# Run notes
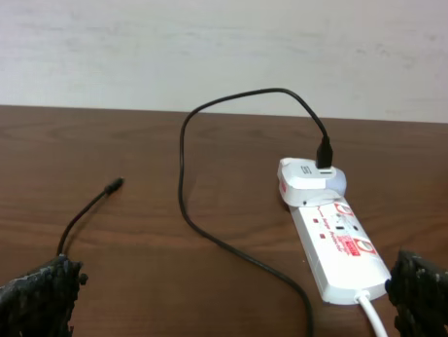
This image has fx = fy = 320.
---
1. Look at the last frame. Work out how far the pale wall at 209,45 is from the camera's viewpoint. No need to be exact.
54 cm
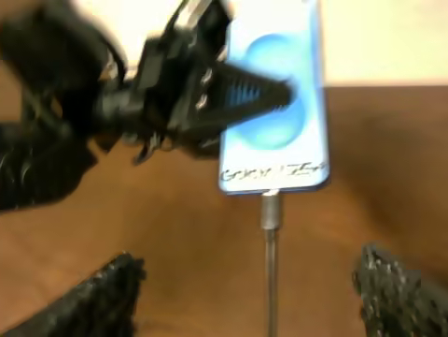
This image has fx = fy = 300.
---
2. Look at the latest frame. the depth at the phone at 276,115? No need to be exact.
22 cm
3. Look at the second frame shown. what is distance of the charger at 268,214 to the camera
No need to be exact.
21 cm
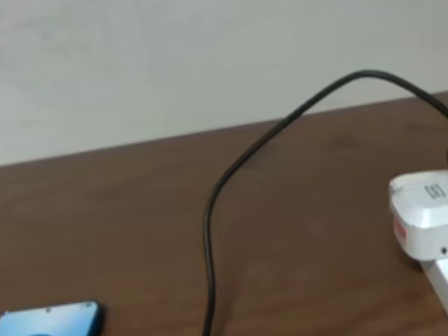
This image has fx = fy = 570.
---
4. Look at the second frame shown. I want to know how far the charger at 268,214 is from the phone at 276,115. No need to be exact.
7 cm
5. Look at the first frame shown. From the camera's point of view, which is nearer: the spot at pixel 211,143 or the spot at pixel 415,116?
The spot at pixel 211,143
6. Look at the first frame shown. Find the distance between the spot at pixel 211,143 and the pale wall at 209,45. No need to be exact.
18 cm
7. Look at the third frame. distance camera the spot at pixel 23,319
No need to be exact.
37 cm
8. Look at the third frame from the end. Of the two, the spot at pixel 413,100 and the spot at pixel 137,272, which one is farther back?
The spot at pixel 413,100
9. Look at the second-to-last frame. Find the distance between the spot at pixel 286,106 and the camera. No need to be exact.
21 cm
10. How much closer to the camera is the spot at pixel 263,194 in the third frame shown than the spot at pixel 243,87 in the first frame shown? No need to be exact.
10 cm
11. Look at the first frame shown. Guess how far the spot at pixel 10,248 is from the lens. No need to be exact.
31 cm
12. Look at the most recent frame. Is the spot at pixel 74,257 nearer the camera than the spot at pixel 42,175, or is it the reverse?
The spot at pixel 74,257
